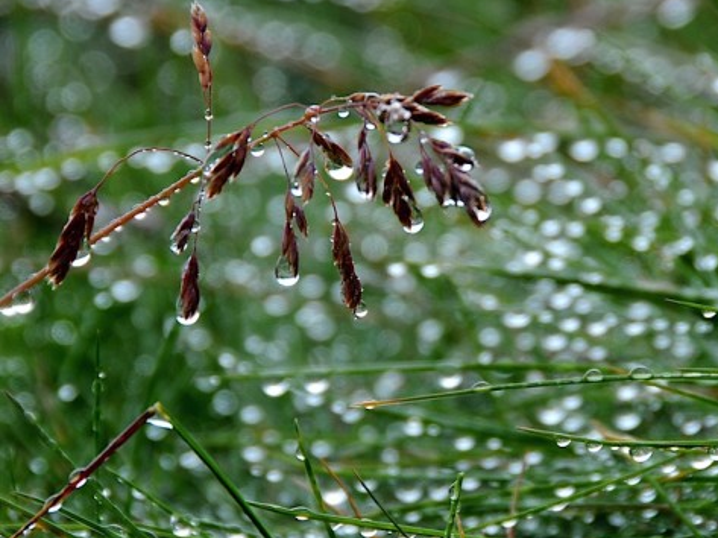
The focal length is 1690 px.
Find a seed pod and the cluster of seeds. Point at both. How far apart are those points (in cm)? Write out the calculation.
Seed pod: at (202, 49), depth ≈ 14.9 cm
Cluster of seeds: at (301, 181), depth ≈ 14.3 cm
Offset in the image plane ≈ 1.5 cm
Depth offset = 14.9 - 14.3 = 0.6 cm
Total distance = √(offset in the image plane² + depth offset²) = √(1.5² + 0.6²) = 1.6 cm
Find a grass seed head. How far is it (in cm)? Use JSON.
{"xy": [73, 237], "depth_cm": 14.6}
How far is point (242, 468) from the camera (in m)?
0.189
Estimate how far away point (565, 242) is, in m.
0.196
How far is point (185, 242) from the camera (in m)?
0.144
